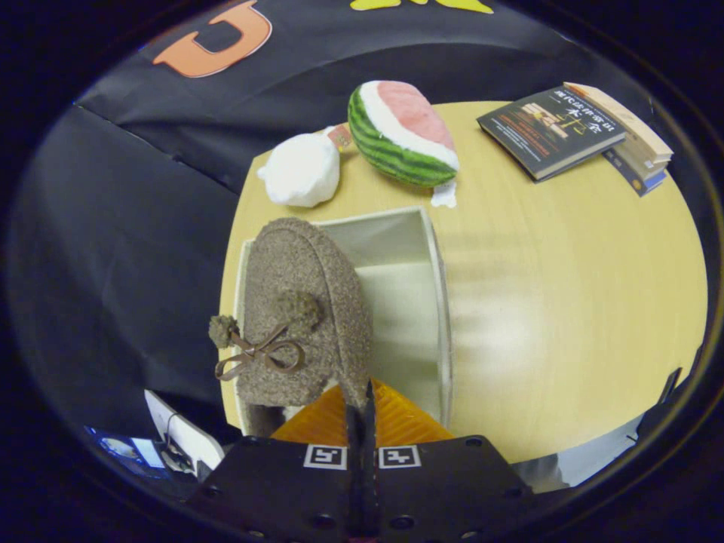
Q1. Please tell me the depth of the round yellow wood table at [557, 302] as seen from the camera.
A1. Around 24 cm.

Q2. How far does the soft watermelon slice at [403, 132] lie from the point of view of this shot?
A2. Around 27 cm.

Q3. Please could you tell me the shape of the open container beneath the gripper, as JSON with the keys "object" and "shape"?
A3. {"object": "open container", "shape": "rectangular"}

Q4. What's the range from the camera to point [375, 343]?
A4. Around 31 cm.

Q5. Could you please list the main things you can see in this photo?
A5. A fuzzy brown slipper or shoe, an open pale box, a plush watermelon slice, a white soft toy, some books, a wooden table and a gripper are in view.

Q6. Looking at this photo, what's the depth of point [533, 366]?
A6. Around 23 cm.

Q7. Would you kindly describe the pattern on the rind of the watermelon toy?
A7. The rind has dark green stripes over a lighter green.

